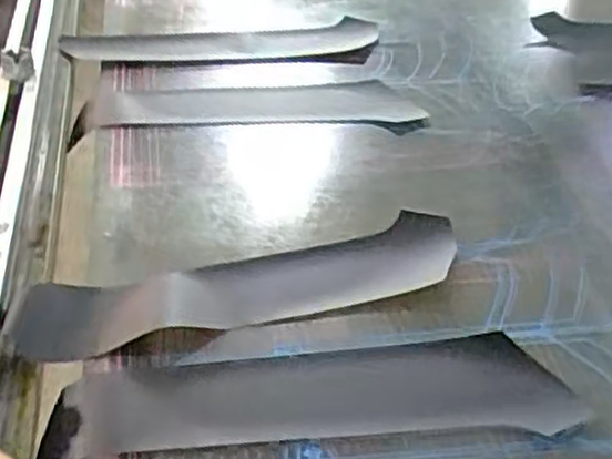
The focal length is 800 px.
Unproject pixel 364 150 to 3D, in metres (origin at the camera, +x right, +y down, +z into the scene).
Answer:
(0.070, -0.095, 0.960)

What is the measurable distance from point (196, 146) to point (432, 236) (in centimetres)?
32.0

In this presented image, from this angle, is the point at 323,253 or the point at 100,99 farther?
the point at 100,99

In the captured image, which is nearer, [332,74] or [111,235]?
[111,235]

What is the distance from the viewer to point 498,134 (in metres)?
1.00

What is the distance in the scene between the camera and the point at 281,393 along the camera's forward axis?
2.216ft

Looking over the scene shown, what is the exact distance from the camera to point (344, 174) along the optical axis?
0.94 m

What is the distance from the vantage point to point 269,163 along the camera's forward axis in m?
0.95

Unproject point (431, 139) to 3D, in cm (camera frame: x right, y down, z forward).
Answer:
(15.6, -11.2, 98.8)

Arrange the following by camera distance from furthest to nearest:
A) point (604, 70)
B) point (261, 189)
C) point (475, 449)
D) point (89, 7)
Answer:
point (89, 7), point (604, 70), point (261, 189), point (475, 449)

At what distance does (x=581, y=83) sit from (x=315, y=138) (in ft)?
1.26

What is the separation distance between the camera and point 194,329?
0.72 metres

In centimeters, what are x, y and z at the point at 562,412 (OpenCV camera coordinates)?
(21.7, 15.5, 66.5)

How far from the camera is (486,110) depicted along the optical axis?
103.3 cm

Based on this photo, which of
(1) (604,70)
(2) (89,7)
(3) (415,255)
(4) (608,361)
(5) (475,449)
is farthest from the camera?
(2) (89,7)

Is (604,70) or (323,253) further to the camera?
(604,70)

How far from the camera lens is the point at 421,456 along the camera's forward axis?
0.63 meters

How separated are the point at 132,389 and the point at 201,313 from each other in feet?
0.30

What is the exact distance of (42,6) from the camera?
4.663 ft

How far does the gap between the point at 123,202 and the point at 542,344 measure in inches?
18.52

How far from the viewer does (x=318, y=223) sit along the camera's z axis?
0.86m

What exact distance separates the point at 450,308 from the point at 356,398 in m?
0.14

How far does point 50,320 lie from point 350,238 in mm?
303
